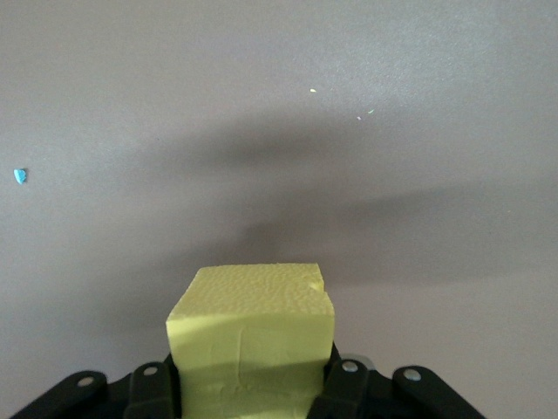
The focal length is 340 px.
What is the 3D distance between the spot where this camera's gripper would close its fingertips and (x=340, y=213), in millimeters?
114

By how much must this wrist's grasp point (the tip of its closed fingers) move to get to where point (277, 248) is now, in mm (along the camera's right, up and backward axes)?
(8, 31, -97)

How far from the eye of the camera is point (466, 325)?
0.255 metres

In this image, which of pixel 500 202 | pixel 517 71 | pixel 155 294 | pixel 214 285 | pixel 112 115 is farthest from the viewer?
pixel 155 294

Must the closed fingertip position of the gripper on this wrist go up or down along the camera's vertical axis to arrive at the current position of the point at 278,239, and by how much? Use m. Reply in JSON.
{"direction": "up", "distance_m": 0.038}

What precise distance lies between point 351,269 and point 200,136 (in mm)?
149

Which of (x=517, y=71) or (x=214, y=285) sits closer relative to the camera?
(x=214, y=285)

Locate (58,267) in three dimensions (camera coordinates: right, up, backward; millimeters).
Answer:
(-197, -50, -296)

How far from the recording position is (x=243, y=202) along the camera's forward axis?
0.254 meters

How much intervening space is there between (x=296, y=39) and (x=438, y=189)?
138 millimetres

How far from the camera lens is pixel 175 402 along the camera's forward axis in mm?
117

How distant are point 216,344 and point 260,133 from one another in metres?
0.159

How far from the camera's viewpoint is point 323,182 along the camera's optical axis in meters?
0.241

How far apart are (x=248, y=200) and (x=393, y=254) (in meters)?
0.114

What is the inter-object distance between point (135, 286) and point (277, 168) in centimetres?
16.3

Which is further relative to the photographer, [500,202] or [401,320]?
[401,320]

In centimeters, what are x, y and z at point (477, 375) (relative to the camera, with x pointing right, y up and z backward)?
(15.6, -13.1, -26.6)

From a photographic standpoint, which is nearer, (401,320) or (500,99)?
(500,99)

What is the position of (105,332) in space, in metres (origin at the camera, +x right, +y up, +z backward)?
(-0.163, -0.112, -0.309)

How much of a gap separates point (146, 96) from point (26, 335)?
266 millimetres

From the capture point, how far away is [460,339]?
25.9 cm

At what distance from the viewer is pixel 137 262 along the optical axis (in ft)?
0.928

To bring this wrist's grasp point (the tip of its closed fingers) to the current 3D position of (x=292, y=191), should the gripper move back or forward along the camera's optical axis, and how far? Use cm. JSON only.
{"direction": "forward", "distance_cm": 8.3}

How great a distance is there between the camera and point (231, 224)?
261 millimetres

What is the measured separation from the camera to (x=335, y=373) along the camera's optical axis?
10.7 centimetres

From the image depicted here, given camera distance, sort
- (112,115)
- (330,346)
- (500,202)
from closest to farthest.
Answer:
(330,346), (500,202), (112,115)

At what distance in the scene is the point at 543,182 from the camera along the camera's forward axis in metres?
0.219
